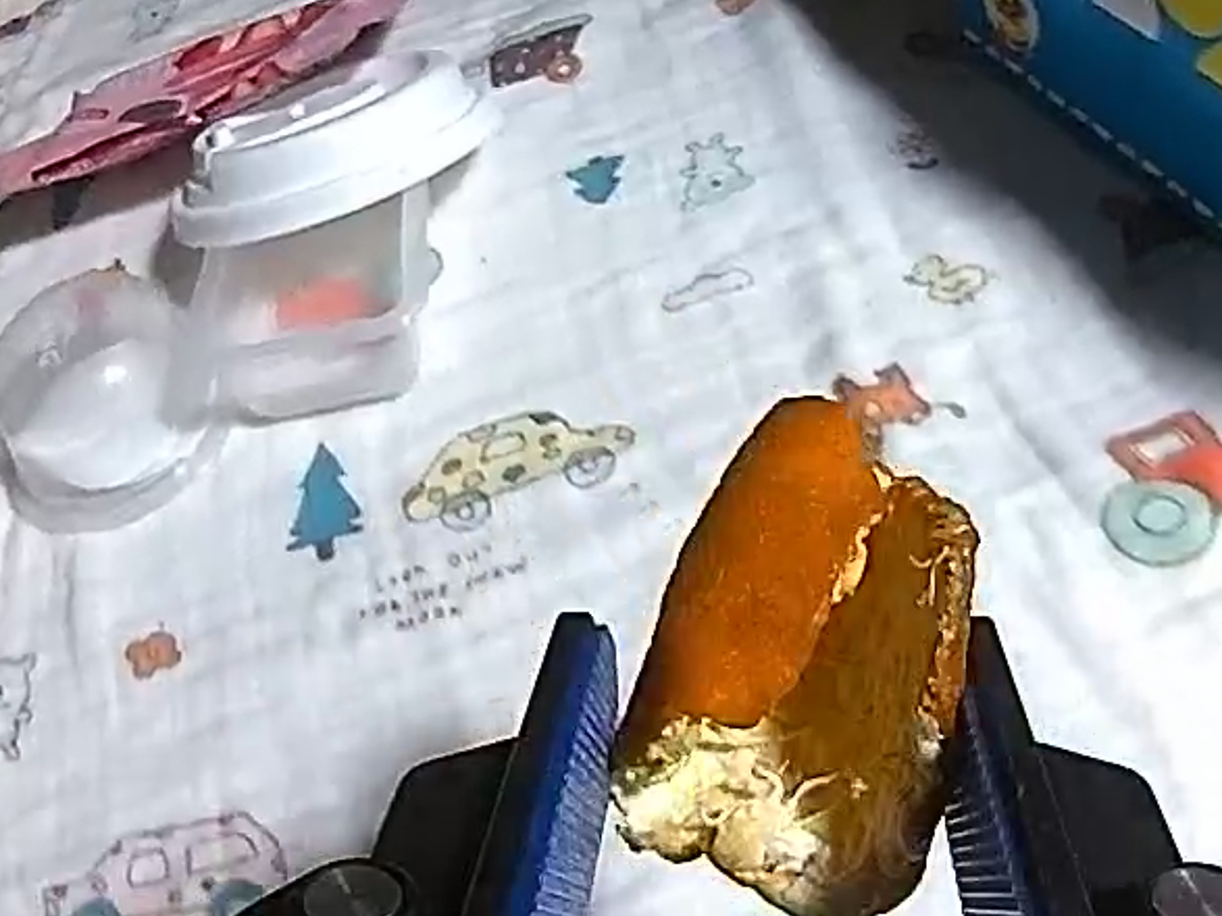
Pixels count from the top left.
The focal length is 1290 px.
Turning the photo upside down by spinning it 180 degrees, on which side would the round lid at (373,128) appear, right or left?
Right
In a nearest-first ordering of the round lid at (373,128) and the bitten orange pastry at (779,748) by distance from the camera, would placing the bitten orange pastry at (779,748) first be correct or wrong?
Correct
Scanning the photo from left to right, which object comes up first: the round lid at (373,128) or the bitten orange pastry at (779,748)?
The round lid
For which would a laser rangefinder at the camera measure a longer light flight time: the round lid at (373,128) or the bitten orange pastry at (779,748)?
The round lid
